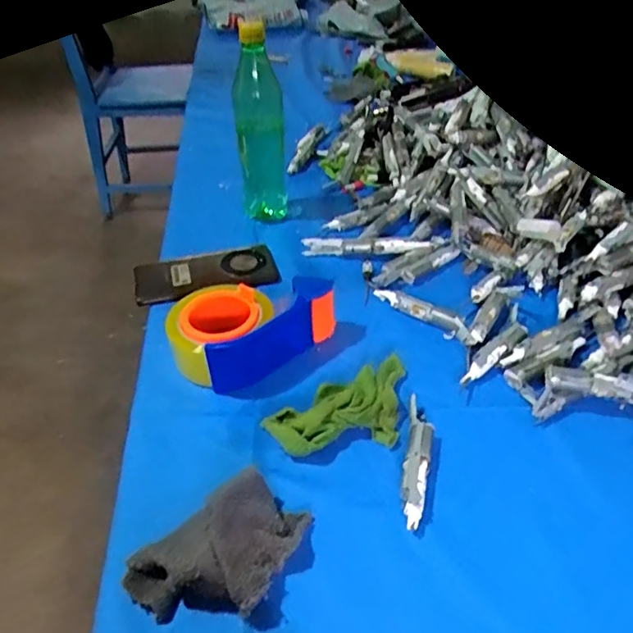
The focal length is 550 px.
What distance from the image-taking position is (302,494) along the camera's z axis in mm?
433

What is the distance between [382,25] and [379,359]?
48.84 inches

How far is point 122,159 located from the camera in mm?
1987

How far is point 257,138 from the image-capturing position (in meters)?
0.690

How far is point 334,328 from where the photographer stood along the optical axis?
57.4 centimetres

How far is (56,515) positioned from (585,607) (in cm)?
107.0

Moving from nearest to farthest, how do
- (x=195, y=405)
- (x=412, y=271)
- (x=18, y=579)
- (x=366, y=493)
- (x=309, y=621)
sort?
(x=309, y=621) < (x=366, y=493) < (x=195, y=405) < (x=412, y=271) < (x=18, y=579)

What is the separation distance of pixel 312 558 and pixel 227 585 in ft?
0.224

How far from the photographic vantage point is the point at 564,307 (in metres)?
0.589

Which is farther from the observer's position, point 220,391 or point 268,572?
point 220,391

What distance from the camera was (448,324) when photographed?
0.571 metres

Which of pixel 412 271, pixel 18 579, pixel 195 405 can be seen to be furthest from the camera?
pixel 18 579

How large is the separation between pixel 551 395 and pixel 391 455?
6.05 inches

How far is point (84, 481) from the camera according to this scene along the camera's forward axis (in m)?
1.179

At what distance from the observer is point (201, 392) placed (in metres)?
0.511

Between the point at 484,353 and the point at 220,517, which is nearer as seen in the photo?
the point at 220,517

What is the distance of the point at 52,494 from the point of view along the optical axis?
1.171 metres

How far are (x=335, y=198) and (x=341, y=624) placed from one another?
573mm

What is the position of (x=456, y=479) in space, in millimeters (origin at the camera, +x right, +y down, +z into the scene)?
(113, 131, 440)

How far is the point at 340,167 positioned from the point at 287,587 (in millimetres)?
617

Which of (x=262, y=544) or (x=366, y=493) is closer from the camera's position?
(x=262, y=544)

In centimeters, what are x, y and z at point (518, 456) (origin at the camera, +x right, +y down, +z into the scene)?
(17.0, 11.7, 45.8)

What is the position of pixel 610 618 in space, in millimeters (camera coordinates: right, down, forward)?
(201, 207, 374)
